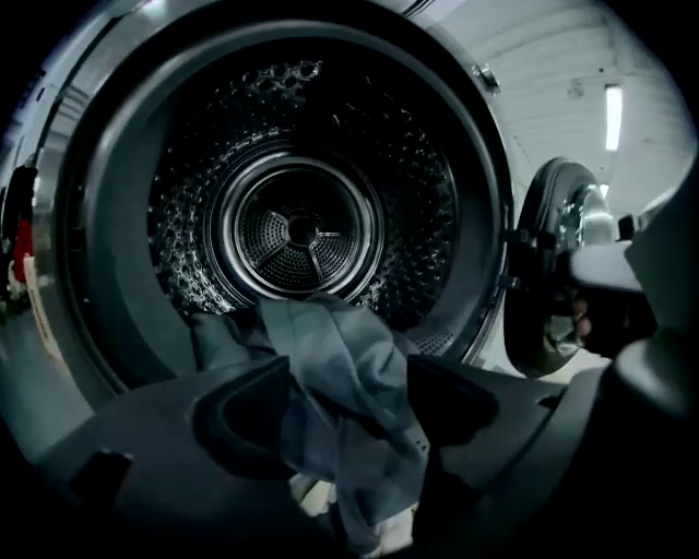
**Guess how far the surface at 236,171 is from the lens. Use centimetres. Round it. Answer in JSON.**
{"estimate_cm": 37}

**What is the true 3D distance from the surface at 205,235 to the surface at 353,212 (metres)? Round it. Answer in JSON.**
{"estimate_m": 0.48}

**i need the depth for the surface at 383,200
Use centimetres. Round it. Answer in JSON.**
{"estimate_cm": 55}

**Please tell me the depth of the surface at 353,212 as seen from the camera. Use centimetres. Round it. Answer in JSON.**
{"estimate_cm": 58}

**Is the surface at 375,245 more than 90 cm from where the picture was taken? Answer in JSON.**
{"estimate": false}

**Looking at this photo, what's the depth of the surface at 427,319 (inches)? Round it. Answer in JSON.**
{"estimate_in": 10}

